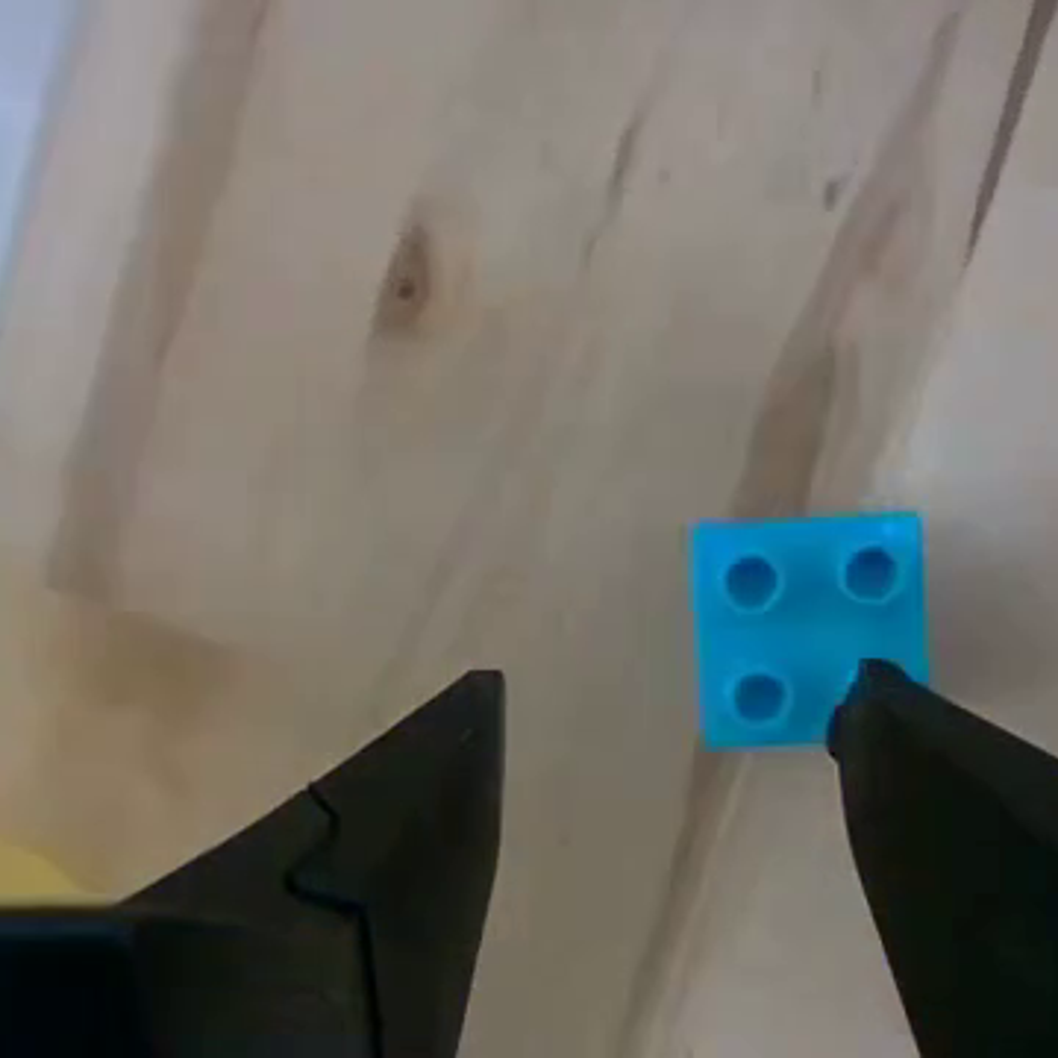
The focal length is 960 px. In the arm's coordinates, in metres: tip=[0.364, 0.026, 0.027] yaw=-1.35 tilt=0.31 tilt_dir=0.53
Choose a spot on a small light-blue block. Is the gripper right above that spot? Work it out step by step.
Small light-blue block: pixel (806, 583)
Going straight down, the gripper lands at: (675, 639)
Offset right in the picture: about 0.018 m
Offset up in the picture: about 0.011 m
Picture right, in the arm's axes = (cos(yaw), sin(yaw)) = (cos(-1.35), sin(-1.35)) = (0.219, -0.976)
Picture up, in the arm's axes = (-sin(yaw), cos(yaw)) = (0.976, 0.219)
Move = offset right * picture right + offset up * picture up = 0.018 * (0.219, -0.976) + 0.011 * (0.976, 0.219) = (0.015, -0.015) m
Goal = tip + move = (0.364, 0.026) + (0.015, -0.015) = (0.379, 0.011) m
Length of the move = sqrt(0.015^2 + (-0.015)^2) = 0.021 m
Lined up (within 0.02 m)? 0.021 >= 0.02, so no
